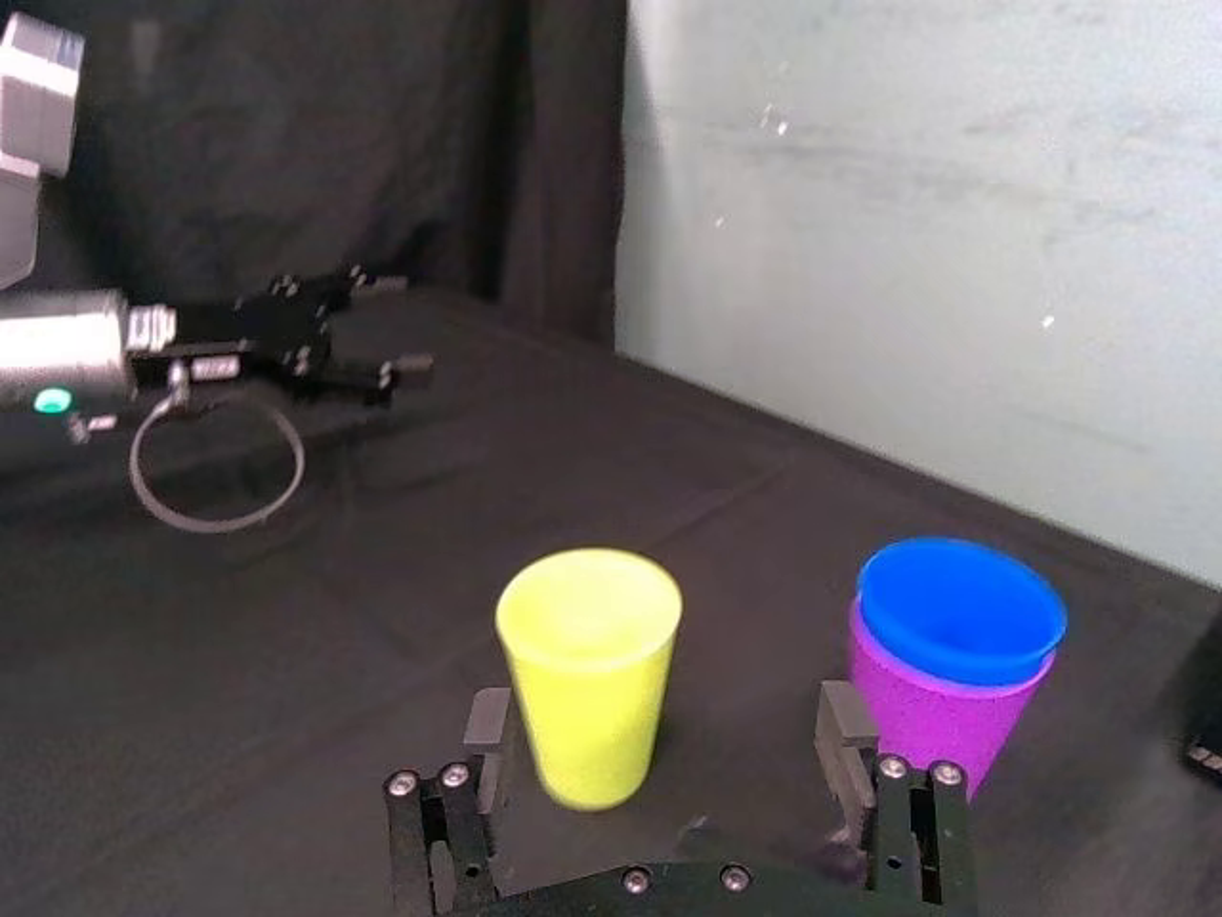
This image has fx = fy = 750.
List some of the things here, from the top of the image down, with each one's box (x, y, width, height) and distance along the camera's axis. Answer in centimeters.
blue cup: [859, 537, 208, 149], 28.0 cm
yellow cup: [496, 548, 186, 262], 29.8 cm
purple cup: [850, 602, 204, 197], 24.0 cm

